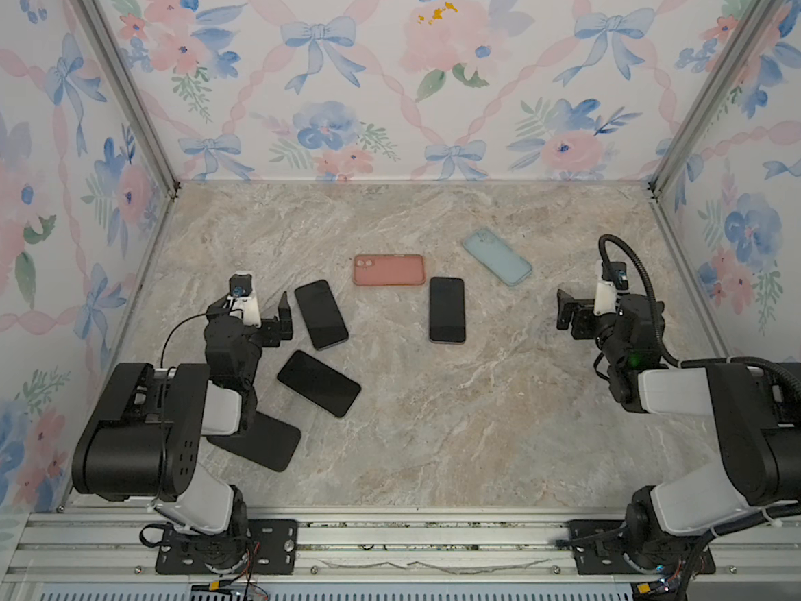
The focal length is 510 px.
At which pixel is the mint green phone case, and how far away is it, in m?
(511, 267), 1.090 m
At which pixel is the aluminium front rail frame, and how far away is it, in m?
(470, 556), 0.761 m
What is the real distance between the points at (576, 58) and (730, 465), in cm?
78.2
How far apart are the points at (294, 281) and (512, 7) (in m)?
0.677
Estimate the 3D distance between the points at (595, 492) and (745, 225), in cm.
58.4
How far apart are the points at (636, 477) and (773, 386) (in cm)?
37.5
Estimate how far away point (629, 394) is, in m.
0.717
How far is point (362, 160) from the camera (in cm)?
122.1
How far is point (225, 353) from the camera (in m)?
0.703
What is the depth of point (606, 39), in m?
0.991
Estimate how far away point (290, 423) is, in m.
0.874
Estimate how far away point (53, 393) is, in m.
0.832
